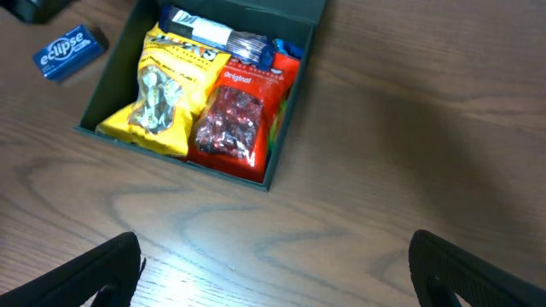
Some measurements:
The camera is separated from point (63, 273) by 67 mm.
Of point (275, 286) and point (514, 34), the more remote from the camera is point (514, 34).
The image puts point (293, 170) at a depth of 340 mm.
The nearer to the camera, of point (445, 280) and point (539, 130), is point (445, 280).
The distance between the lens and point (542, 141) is 345 mm.
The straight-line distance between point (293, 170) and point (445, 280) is 266 mm.
